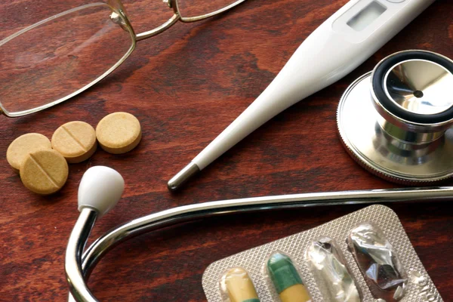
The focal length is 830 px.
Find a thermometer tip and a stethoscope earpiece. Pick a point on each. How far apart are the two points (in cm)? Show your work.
Thermometer tip: at (183, 177), depth ≈ 21.2 cm
Stethoscope earpiece: at (100, 189), depth ≈ 20.1 cm
Difference across the image ≈ 2.0 cm
Depth difference = 21.2 - 20.1 = 1.1 cm
Total distance = √(difference across the image² + depth difference²) = √(2.0² + 1.1²) = 2.3 cm
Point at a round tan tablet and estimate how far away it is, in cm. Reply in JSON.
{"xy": [44, 171], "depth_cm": 21.3}
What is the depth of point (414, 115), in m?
0.201
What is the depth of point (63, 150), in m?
0.217
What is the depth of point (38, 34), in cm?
23.8
